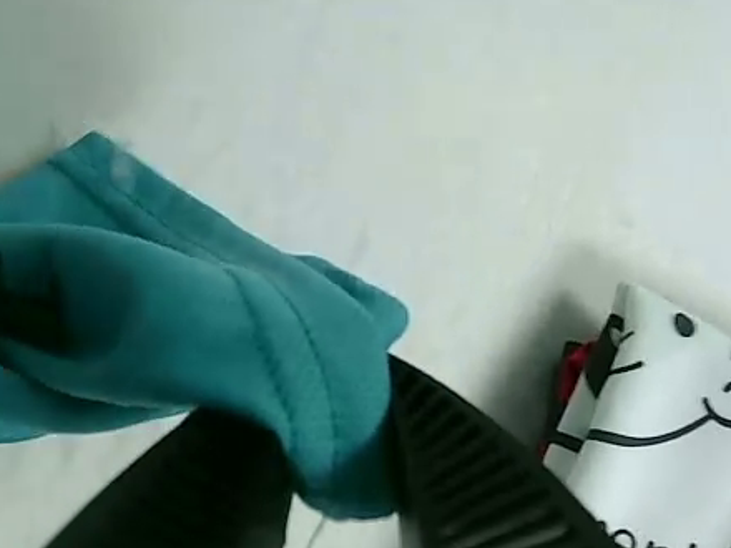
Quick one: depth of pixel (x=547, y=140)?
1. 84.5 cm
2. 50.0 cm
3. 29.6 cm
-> 3
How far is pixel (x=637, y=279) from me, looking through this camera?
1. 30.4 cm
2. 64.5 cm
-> 1
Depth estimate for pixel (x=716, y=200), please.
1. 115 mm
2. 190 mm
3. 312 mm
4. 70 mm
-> 3
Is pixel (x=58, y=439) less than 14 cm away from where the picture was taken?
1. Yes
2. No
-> 2
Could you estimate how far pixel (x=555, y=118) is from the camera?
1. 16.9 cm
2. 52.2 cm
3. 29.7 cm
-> 3
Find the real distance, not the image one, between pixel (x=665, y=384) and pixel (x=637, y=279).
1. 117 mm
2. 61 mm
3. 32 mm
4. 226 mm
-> 2
